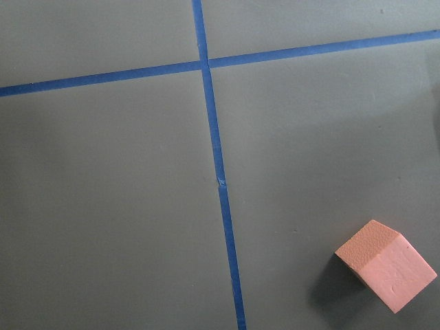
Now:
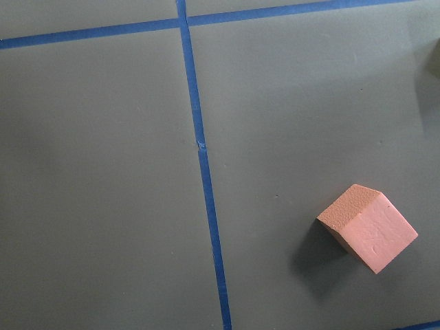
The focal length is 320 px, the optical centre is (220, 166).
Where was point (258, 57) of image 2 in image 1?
[277, 97]
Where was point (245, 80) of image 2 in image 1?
[265, 119]
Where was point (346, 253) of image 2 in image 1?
[364, 288]
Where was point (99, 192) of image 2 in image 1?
[123, 228]
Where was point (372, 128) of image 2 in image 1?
[390, 164]
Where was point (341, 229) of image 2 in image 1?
[359, 269]
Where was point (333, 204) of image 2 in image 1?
[351, 239]
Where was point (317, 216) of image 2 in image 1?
[336, 251]
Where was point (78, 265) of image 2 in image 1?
[103, 297]
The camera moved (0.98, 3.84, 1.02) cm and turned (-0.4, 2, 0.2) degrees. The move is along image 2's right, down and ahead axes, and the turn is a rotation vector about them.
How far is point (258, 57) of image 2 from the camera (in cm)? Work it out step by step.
Match in image 1: (277, 97)
Lens distortion: small
With the camera's turn undone = (277, 97) rotated by (0.4, -2, -0.2) degrees = (265, 95)
Parallax in y = 95 - 57 = 38 px
Pixels from centre = 95 - 166 = -71 px
Depth = (focal length * move down - pixels from centre * move ahead) / parallax = (320 * 3.84 - (-71) * 1.02) / 38 = (1228.8 - (-72.42)) / 38 = 1301.22 / 38 = 34.2 cm
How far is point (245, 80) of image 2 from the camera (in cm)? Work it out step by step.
Match in image 1: (265, 119)
Lens distortion: small
With the camera's turn undone = (265, 119) rotated by (0.4, -2, -0.2) degrees = (254, 117)
Parallax in y = 117 - 80 = 37 px
Pixels from centre = 117 - 166 = -49 px
Depth = (focal length * move down - pixels from centre * move ahead) / parallax = (320 * 3.84 - (-49) * 1.02) / 37 = (1228.8 - (-49.98)) / 37 = 1278.78 / 37 = 34.6 cm
